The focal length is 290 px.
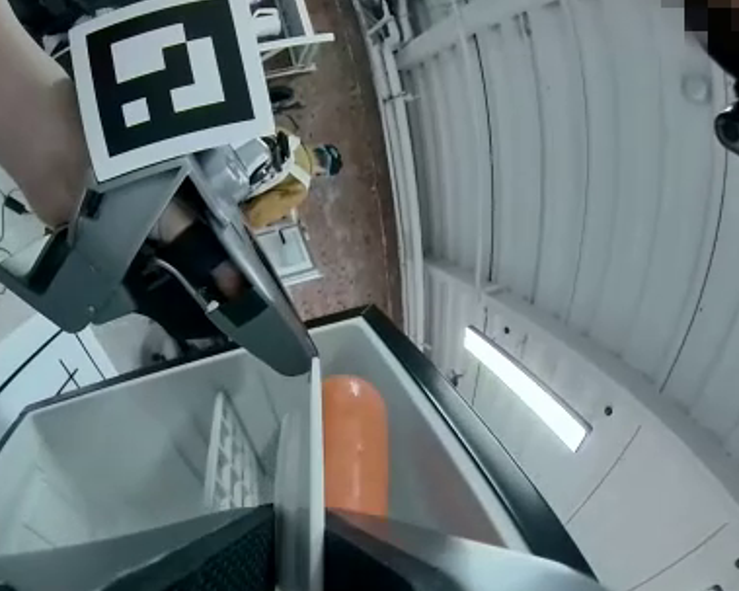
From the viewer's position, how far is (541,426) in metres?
2.123

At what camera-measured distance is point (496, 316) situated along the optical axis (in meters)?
2.491

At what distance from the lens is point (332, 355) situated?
0.915ft

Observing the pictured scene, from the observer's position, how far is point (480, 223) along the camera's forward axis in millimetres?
2195

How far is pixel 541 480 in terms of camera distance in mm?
2102

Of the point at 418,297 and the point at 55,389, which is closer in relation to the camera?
the point at 55,389

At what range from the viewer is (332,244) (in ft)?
9.450

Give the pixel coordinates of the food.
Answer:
(355,443)

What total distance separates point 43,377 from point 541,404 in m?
2.140

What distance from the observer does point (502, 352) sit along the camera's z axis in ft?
6.454

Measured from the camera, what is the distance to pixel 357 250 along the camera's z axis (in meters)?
2.997

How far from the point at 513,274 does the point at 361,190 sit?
1503 mm

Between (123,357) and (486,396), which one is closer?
(123,357)

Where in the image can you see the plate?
(297, 451)

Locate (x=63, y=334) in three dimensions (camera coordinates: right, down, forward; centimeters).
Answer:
(-54.5, 3.8, 34.8)

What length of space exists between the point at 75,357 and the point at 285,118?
8.222 feet

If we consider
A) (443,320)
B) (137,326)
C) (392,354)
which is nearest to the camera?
(392,354)

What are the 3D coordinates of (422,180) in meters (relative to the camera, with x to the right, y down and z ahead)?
(0.545, -1.152, 3.041)

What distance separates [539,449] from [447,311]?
62.55 inches
